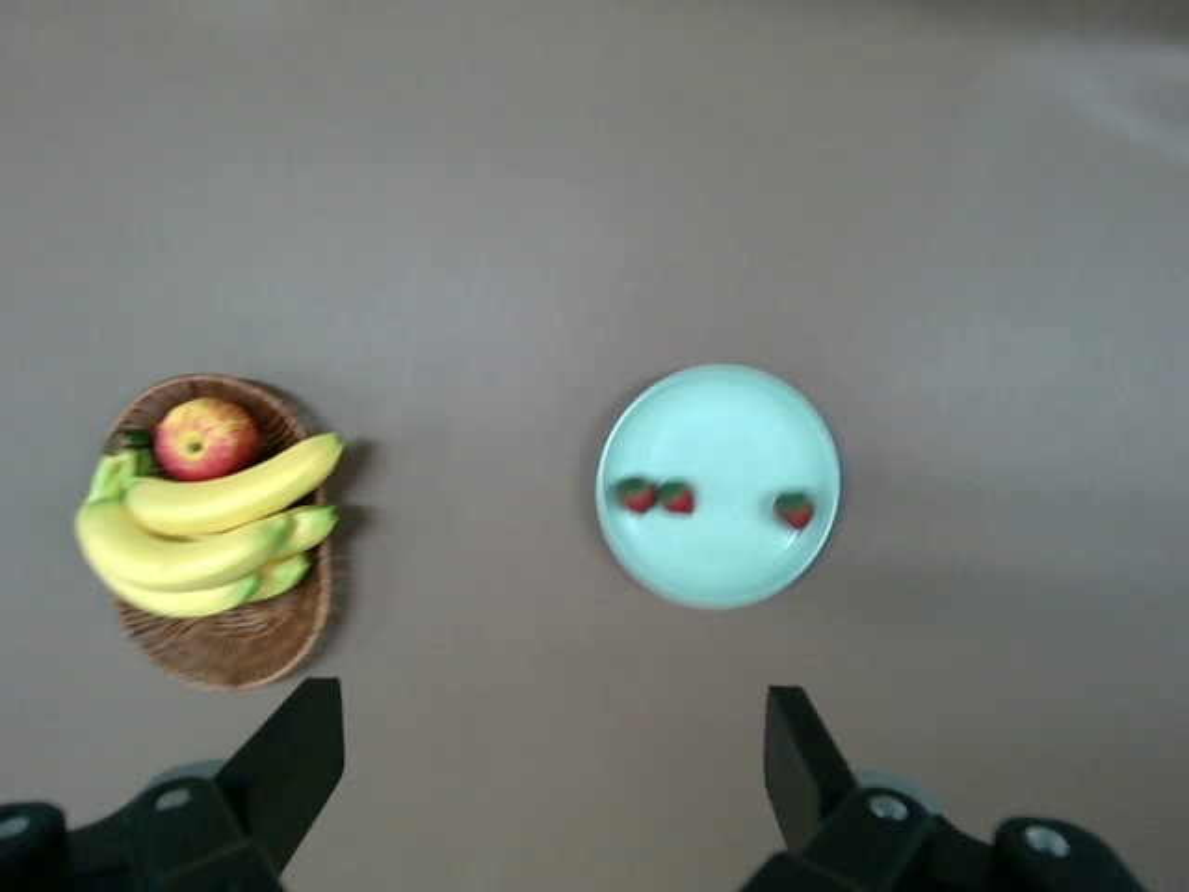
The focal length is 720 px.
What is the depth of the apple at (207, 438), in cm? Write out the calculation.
Physical size: about 6.5 cm
Edges: (207, 398), (207, 478)
Size in pixels = 478 - 398 = 80 px
Depth = focal length * physical size / size in pixels = 720 * 6.5 / 80 = 58.5 cm
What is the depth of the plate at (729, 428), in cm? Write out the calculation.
Physical size: about 20.5 cm
Edges: (718, 365), (718, 608)
Size in pixels = 608 - 365 = 243 px
Depth = focal length * physical size / size in pixels = 720 * 20.5 / 243 = 60.7 cm
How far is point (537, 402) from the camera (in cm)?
62.8
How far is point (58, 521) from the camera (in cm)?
66.8
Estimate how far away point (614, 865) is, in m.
0.659
